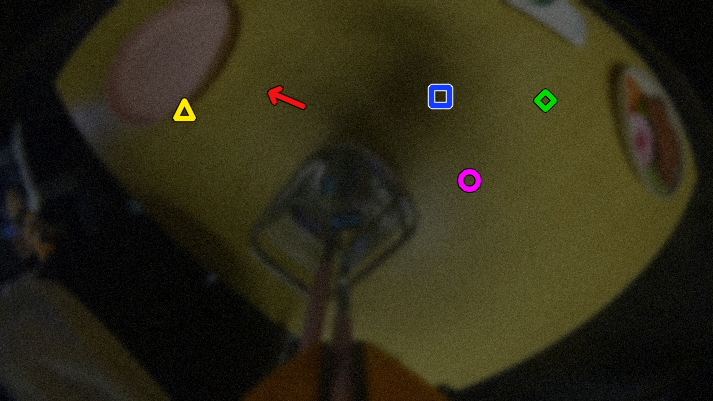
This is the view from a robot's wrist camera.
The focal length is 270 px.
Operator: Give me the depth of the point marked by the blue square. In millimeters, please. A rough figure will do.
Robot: 209 millimeters
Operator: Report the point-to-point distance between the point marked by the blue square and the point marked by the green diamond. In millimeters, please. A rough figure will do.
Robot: 109 millimeters
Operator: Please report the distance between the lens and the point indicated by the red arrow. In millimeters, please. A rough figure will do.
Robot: 225 millimeters
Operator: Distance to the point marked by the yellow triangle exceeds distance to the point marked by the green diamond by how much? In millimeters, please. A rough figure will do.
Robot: 41 millimeters
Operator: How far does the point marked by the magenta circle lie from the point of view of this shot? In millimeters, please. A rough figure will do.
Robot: 224 millimeters
